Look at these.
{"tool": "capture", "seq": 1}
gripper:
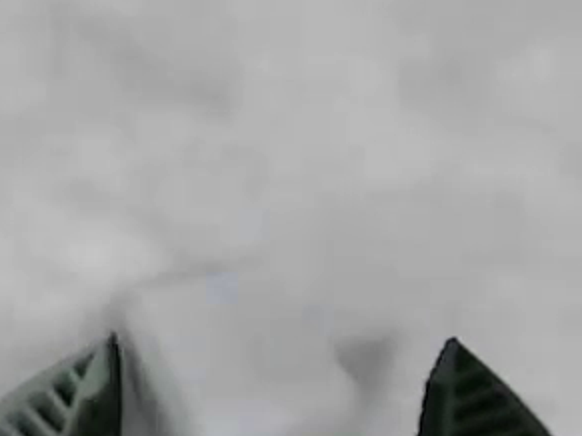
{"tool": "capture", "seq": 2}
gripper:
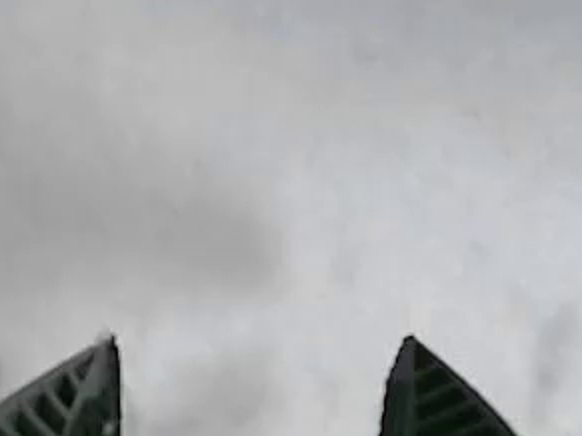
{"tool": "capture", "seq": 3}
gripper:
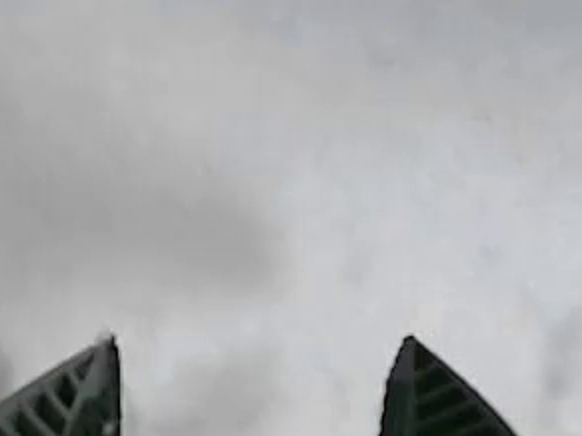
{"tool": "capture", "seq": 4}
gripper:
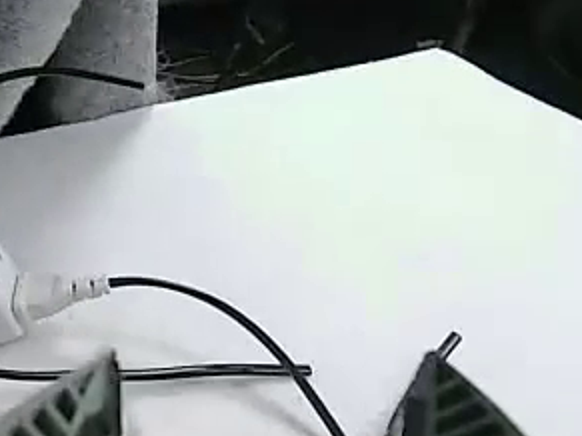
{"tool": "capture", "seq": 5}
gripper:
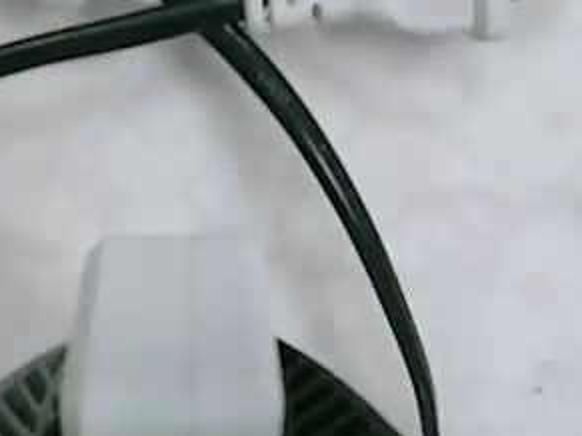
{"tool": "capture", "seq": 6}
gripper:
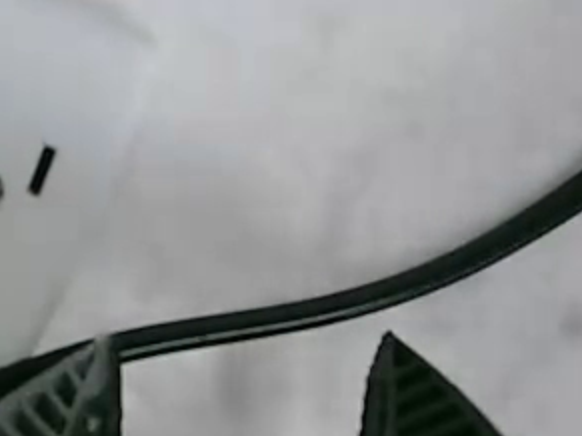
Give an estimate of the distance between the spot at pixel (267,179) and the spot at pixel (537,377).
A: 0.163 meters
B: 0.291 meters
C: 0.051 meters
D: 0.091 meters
C
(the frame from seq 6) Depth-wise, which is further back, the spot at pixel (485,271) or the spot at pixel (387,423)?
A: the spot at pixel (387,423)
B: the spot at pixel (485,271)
B
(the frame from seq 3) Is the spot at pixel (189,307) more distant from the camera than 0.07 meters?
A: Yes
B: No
A
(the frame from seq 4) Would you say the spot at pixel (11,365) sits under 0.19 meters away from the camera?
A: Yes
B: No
B
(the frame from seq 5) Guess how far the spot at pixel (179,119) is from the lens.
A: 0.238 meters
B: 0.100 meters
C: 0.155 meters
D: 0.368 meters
C
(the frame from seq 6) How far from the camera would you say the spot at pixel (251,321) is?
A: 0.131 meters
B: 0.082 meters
A
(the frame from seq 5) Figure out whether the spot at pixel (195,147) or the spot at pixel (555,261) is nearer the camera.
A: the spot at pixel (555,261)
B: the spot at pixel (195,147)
B
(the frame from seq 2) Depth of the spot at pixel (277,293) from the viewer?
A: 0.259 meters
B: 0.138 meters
B
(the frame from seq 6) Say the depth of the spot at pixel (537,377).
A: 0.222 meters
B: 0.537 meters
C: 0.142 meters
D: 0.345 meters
C
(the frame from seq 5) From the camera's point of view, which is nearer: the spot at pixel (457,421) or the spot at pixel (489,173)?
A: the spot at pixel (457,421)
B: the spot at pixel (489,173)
B
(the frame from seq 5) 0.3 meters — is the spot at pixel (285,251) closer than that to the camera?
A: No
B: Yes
B
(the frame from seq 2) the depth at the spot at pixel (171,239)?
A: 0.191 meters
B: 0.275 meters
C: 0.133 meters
C
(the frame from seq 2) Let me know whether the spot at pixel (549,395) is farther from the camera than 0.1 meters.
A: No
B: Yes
B
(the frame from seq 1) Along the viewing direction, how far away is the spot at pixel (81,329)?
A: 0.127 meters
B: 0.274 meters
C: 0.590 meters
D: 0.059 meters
A
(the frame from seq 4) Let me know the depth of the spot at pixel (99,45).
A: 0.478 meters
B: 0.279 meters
A
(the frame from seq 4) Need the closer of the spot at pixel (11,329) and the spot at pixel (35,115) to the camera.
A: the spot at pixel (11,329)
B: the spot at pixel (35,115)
A
